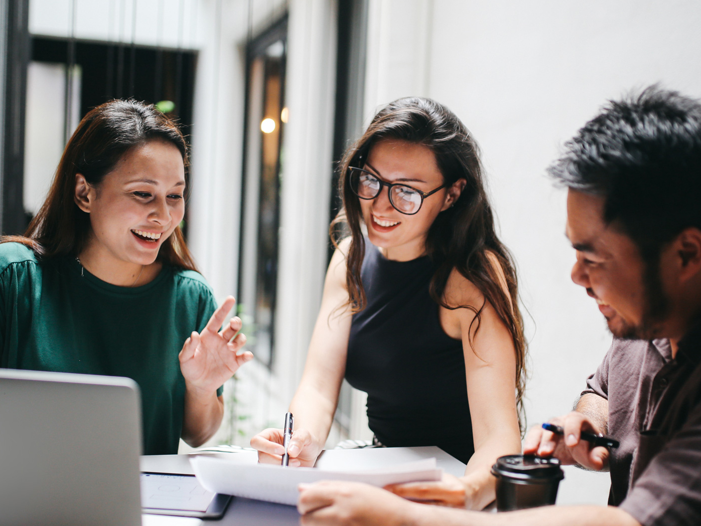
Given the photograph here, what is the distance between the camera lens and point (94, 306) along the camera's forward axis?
1.55 metres

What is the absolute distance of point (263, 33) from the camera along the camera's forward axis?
4.93m

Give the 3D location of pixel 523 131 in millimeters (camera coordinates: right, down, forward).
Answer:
(656, -495, 2317)

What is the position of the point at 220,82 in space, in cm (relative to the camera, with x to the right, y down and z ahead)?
(-109, -151, 523)

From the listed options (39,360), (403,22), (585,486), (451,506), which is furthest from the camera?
(403,22)

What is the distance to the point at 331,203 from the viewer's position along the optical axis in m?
3.91

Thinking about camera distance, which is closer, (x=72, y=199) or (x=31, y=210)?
(x=72, y=199)

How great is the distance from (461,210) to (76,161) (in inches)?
39.0

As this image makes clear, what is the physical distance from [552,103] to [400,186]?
2.92 ft

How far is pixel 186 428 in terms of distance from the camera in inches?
65.6

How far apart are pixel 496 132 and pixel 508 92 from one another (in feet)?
0.54

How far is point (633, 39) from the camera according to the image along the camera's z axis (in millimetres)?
1769

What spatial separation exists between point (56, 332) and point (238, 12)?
4153 millimetres

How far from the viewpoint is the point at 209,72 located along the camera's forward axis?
5.15m

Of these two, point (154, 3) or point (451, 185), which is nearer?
point (451, 185)

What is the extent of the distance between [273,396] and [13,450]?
3750mm

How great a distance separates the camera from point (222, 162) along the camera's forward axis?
17.2 feet

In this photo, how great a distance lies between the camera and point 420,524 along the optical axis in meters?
0.86

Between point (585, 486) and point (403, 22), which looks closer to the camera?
point (585, 486)

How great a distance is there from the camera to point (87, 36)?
4.89m

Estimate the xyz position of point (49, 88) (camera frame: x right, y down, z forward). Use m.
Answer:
(-2.52, -1.46, 5.26)

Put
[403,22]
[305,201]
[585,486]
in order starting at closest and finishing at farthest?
1. [585,486]
2. [403,22]
3. [305,201]

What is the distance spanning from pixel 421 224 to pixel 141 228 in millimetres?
709
